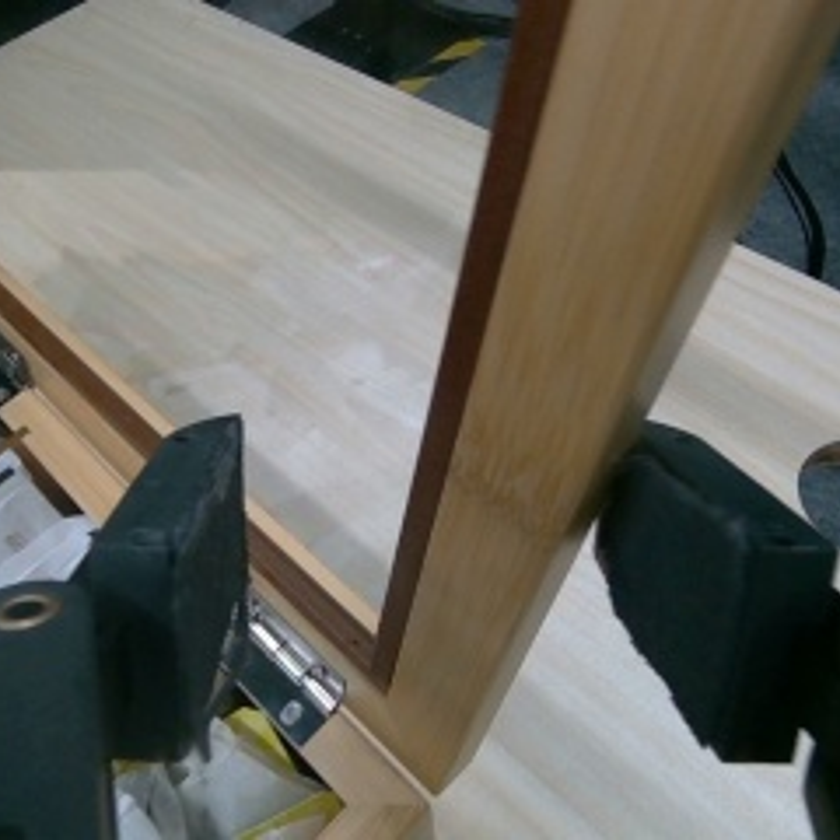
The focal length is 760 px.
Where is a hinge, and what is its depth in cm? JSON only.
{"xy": [292, 684], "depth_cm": 17.3}
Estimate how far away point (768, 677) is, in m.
0.072
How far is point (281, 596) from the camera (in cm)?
17.2
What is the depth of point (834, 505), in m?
0.264
